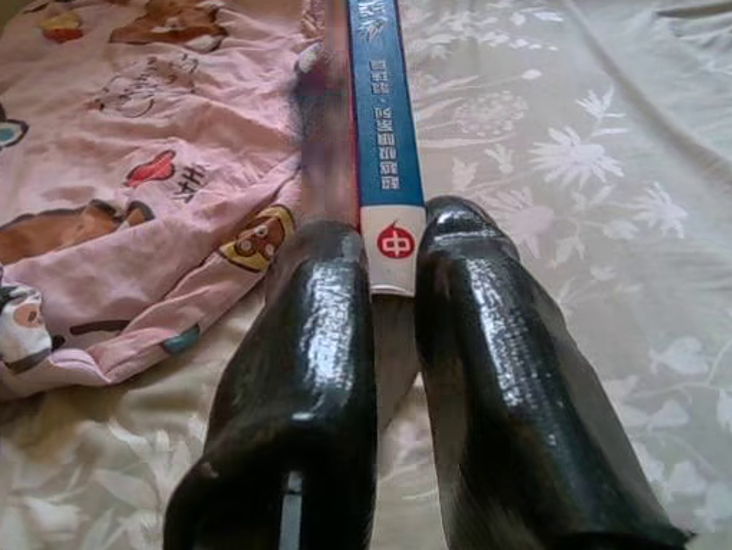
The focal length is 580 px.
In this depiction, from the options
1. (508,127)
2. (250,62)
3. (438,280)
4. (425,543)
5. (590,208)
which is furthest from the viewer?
(250,62)

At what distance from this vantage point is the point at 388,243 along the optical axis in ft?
0.294

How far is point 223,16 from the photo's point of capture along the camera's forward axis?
833 mm

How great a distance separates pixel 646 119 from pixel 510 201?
18.3 centimetres

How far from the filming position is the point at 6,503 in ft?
1.283

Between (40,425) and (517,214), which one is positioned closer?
(40,425)

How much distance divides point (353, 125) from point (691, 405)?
366mm

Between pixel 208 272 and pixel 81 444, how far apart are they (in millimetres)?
157

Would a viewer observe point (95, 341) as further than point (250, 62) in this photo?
No

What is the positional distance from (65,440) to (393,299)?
1.358 ft

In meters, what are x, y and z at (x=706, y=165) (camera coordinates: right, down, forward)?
(0.315, -0.101, 0.518)

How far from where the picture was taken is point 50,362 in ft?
1.359

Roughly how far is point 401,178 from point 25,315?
0.430 m

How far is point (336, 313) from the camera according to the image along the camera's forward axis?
64 mm

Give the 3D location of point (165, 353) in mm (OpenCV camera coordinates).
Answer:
(-157, 61, 448)

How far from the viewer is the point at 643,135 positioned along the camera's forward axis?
0.559 meters

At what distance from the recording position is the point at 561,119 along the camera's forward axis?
23.46 inches

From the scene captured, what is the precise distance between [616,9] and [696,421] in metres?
0.574

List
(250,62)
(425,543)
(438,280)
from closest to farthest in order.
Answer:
(438,280) → (425,543) → (250,62)

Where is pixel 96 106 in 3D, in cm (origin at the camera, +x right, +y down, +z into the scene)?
(-34.2, -21.3, 71.3)

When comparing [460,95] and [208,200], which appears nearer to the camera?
[208,200]

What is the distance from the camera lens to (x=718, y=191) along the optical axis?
1.623ft

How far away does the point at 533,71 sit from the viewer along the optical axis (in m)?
0.662
